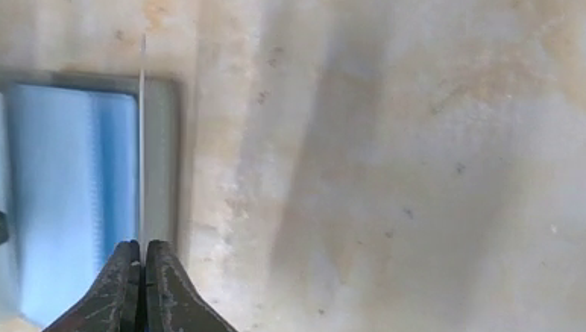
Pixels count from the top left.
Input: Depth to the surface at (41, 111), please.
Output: 9.0 in.
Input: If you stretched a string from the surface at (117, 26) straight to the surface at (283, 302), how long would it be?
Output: 4.3 in.
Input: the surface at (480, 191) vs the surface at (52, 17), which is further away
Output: The surface at (52, 17).
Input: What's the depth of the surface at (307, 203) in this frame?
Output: 8.0 in.
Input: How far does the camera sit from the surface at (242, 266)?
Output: 8.5 in.
